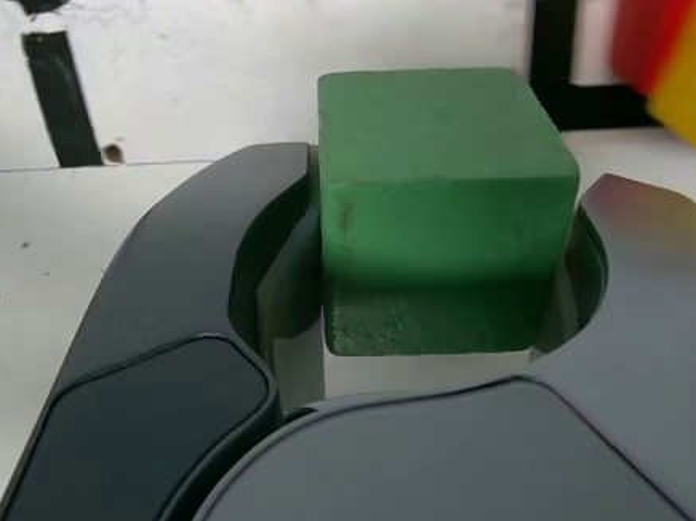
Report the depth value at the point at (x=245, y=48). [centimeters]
22.0 cm

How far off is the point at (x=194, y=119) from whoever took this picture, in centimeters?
23.4 cm

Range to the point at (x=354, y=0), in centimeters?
21.1 cm

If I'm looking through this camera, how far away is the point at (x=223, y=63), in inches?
8.8 in

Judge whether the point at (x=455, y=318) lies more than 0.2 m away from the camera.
No

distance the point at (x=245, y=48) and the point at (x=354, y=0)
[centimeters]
4.2 cm

